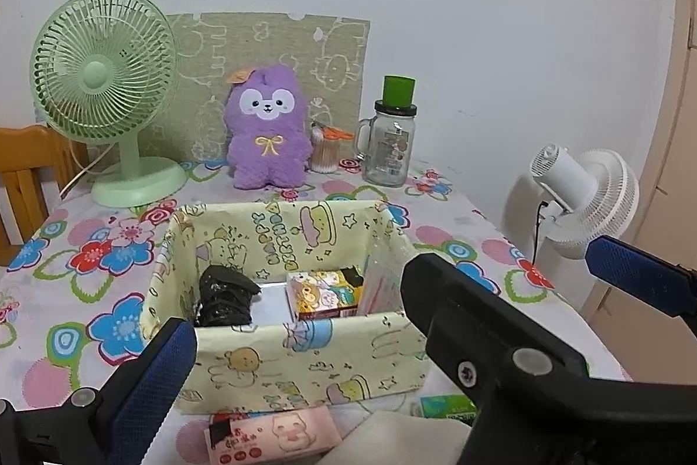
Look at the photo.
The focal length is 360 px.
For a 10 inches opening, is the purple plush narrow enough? Yes
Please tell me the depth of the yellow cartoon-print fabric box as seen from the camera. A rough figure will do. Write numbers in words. Eight inches
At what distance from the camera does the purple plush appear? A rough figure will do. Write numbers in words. Twenty-two inches
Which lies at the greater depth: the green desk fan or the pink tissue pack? The green desk fan
